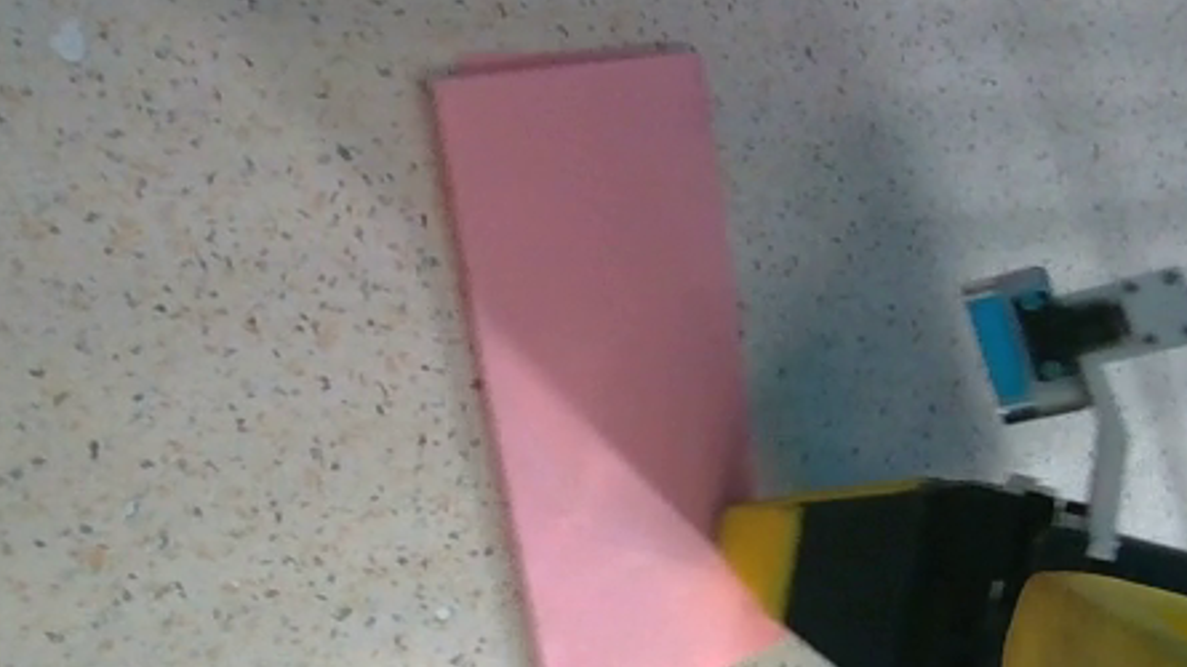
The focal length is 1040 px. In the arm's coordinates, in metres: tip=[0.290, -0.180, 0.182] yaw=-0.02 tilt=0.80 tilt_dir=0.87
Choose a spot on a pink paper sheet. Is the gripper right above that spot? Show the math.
Pink paper sheet: pixel (580, 158)
Spot straight below the gripper: (78, 469)
Gap right in the image ≈ 0.142 m
Gap up in the image ≈ 0.088 m
Image right, in the arm's axes = (cos(yaw), sin(yaw)) = (cos(-0.02), sin(-0.02)) = (1.000, -0.020)
Image up, in the arm's axes = (-sin(yaw), cos(yaw)) = (0.020, 1.000)
Move = gap right * image right + gap up * image up = 0.142 * (1.000, -0.020) + 0.088 * (0.020, 1.000) = (0.144, 0.085) m
Goal = tip + move = (0.290, -0.180) + (0.144, 0.085) = (0.434, -0.095) m
Length of the move = sqrt(0.144^2 + 0.085^2) = 0.167 m
Lined up (within 0.02 m)? 0.167 >= 0.02, so no
